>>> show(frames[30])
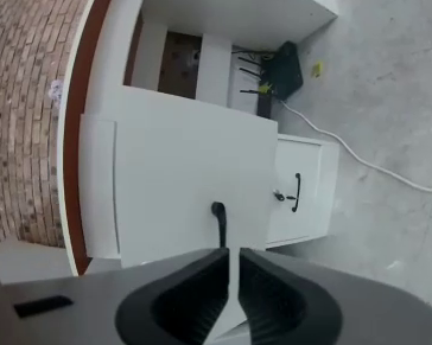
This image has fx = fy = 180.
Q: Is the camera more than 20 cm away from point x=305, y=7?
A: Yes
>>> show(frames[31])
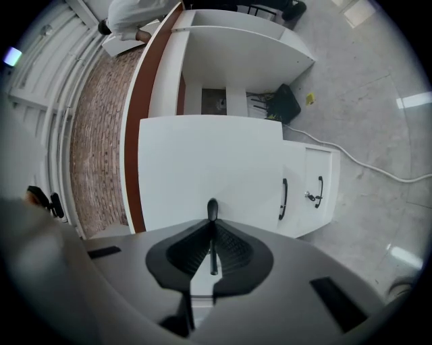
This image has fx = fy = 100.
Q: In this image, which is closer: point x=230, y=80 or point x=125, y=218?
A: Point x=230, y=80
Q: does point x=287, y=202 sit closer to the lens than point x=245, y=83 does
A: Yes
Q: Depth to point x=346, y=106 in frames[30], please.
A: 48 cm
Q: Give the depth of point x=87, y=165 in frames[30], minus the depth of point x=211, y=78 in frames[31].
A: -20 cm
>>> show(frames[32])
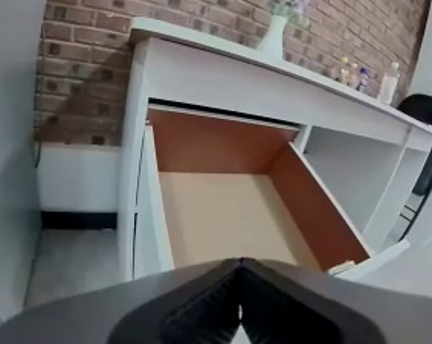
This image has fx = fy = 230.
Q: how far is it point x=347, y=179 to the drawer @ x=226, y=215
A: 71 cm
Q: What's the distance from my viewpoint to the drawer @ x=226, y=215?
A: 40 cm
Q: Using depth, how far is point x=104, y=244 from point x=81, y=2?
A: 86 cm
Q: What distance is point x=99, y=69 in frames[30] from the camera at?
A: 33 cm
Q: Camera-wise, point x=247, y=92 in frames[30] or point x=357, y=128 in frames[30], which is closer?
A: Point x=357, y=128 in frames[30]
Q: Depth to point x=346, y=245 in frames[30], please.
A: 47 cm
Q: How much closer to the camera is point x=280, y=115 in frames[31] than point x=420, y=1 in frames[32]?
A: 42 cm
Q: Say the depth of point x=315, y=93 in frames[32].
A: 39 cm
